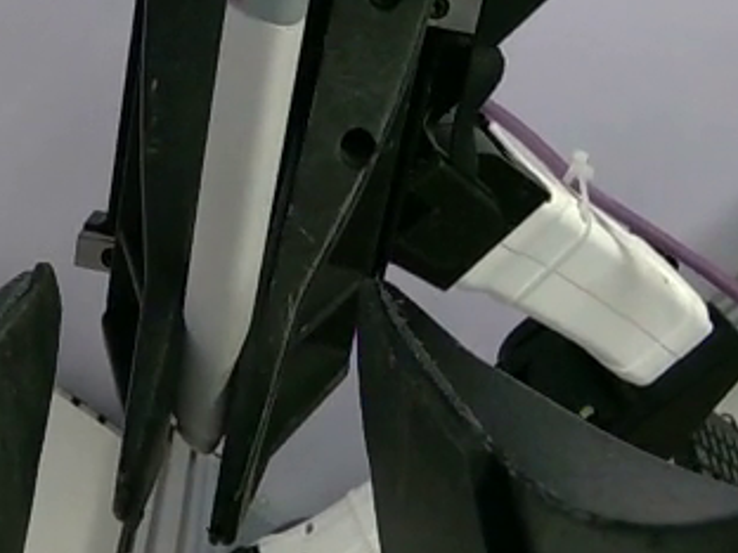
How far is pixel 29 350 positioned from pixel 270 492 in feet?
2.814

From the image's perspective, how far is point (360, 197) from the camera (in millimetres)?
213

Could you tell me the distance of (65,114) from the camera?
74.5 centimetres

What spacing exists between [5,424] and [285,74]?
0.066m

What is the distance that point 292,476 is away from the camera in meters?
0.947

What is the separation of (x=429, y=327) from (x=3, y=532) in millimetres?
60

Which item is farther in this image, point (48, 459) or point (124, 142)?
point (48, 459)

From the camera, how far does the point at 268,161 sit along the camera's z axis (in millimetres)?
152

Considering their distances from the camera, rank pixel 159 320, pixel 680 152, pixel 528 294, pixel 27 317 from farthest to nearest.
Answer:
pixel 680 152
pixel 528 294
pixel 159 320
pixel 27 317

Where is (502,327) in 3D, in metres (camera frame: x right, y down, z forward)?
(0.119, 0.044, 0.879)

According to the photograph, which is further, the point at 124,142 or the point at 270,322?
the point at 124,142

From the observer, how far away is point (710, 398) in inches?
20.55

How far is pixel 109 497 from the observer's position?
2.549 feet

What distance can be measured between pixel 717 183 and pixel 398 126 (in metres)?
0.703

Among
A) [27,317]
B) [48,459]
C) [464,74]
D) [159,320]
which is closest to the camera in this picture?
[27,317]

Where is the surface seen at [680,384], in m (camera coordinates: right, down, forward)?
(0.159, 0.054, 0.512)

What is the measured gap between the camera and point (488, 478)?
78mm

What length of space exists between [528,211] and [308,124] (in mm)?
187

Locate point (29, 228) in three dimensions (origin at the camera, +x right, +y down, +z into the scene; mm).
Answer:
(-301, -42, 792)

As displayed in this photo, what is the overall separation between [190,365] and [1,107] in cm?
64.6

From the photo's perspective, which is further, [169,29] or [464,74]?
[464,74]

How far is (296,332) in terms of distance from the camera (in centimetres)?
19.3

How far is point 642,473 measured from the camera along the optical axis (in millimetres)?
81
